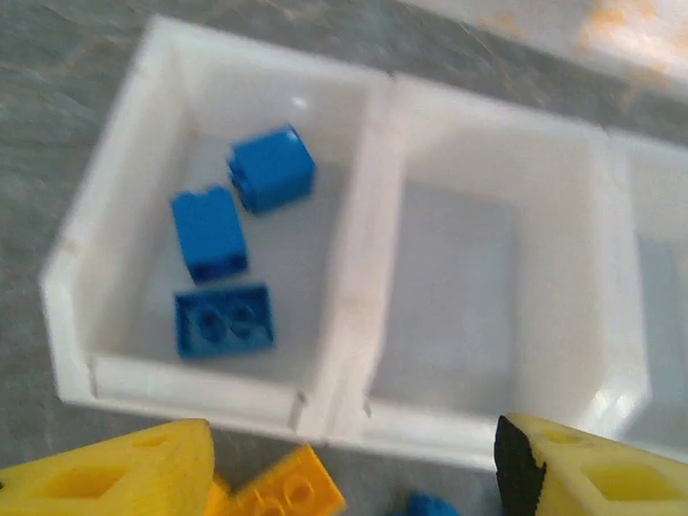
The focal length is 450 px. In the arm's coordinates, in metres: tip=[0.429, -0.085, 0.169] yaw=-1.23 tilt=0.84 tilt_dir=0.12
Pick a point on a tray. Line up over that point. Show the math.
Tray: pixel (373, 261)
Where the gripper would land: (293, 441)
Offset right in the picture: about 0.027 m
Offset up in the picture: about 0.071 m
Picture right, in the arm's axes = (cos(yaw), sin(yaw)) = (cos(-1.23), sin(-1.23)) = (0.334, -0.942)
Picture up, in the arm's axes = (-sin(yaw), cos(yaw)) = (0.942, 0.334)
Move = offset right * picture right + offset up * picture up = 0.027 * (0.334, -0.942) + 0.071 * (0.942, 0.334) = (0.076, -0.002) m
Goal = tip + move = (0.429, -0.085) + (0.076, -0.002) = (0.505, -0.087) m
Distance to move = sqrt(0.076^2 + (-0.002)^2) = 0.076 m
Already lined up (within 0.02 m)? 0.076 >= 0.02, so no
